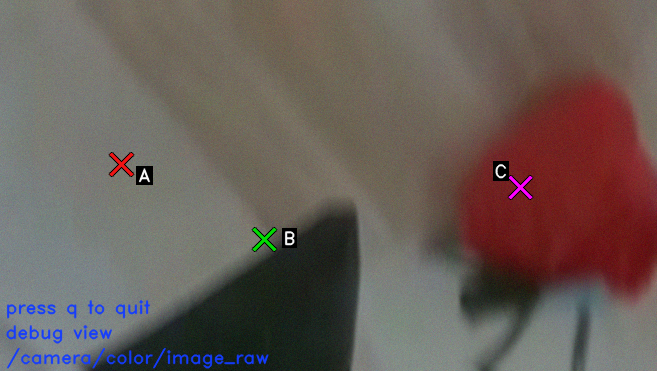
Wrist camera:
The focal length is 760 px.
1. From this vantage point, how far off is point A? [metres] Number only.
0.127
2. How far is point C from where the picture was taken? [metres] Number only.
0.123
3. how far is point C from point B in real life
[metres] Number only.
0.044
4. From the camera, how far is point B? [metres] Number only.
0.133
